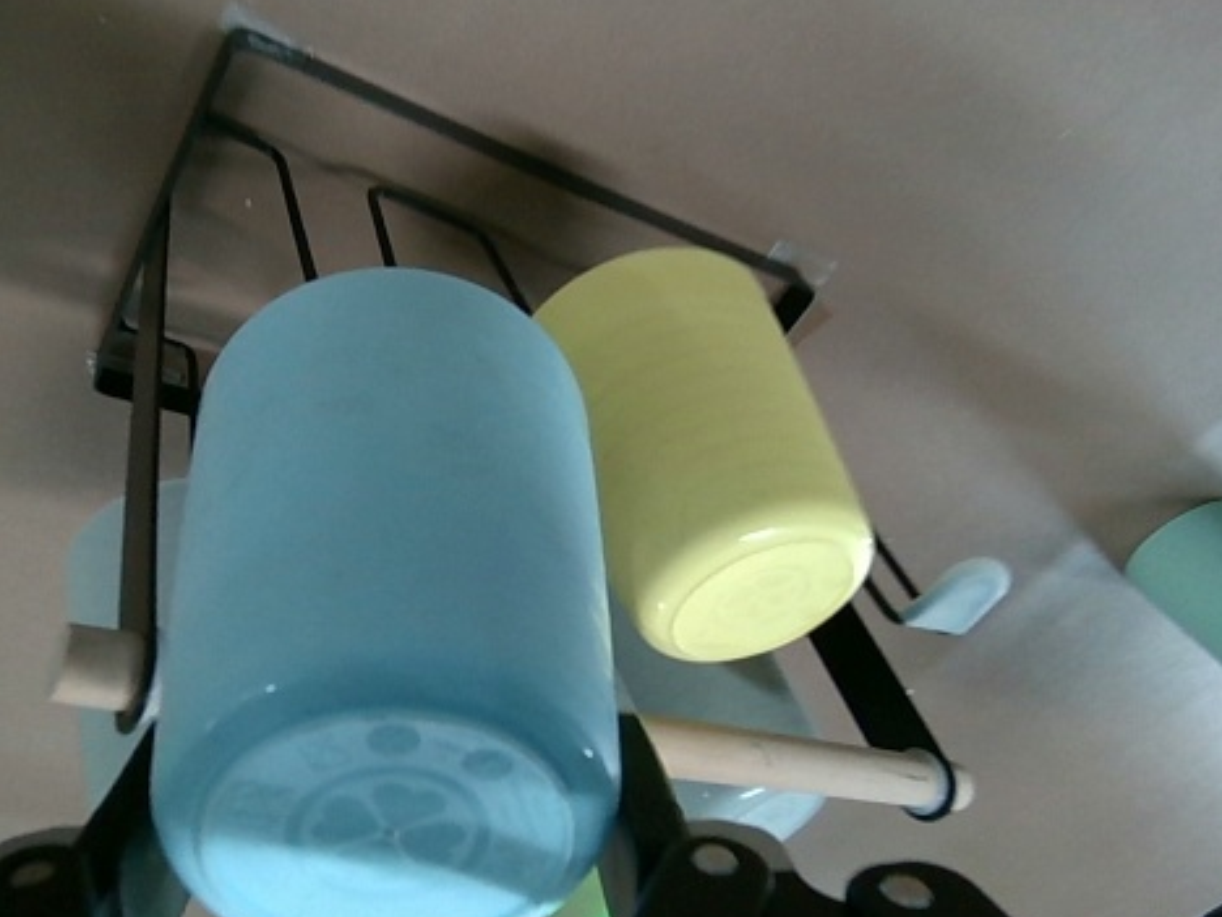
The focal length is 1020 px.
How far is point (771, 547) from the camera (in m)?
0.235
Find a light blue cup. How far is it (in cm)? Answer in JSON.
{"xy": [390, 745], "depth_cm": 11.5}
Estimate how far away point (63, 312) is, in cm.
33.3
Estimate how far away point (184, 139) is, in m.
0.300
